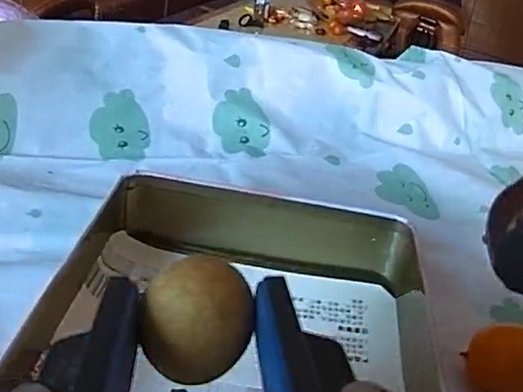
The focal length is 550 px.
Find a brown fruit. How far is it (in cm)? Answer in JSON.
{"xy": [193, 328], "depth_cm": 10.7}
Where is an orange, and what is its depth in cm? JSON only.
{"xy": [507, 353], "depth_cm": 20.2}
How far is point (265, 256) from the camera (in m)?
0.287
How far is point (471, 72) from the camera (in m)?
0.480
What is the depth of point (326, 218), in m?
0.265
